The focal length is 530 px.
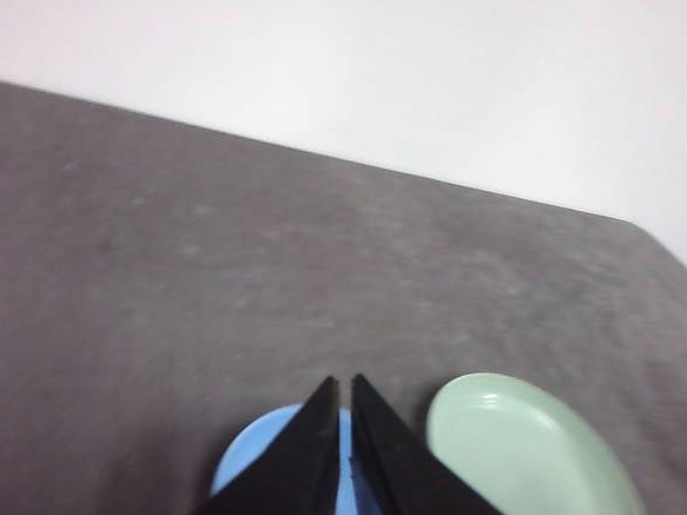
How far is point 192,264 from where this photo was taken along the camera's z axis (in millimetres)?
510

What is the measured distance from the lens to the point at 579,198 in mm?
1032

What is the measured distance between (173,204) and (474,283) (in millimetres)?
379

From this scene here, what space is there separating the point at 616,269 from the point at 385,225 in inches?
18.11

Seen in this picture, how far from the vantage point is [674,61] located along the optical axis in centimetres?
86.4

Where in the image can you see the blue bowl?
(250,450)

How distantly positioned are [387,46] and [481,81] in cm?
16.5

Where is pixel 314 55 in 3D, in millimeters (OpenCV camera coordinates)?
(-39, -264, 706)

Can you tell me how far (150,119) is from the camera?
2.269ft

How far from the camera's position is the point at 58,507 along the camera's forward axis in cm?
30.6

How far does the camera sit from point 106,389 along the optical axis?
0.38m

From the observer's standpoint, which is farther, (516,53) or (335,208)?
(516,53)

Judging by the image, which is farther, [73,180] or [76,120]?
[76,120]

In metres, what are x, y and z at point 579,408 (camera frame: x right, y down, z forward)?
(0.252, 0.162, 0.573)

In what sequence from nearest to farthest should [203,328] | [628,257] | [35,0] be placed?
[203,328] < [35,0] < [628,257]

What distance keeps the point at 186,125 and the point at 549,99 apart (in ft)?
1.82

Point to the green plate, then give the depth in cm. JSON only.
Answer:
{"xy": [527, 459], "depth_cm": 47.6}

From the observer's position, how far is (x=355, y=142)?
0.81 m

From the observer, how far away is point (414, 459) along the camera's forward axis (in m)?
0.08
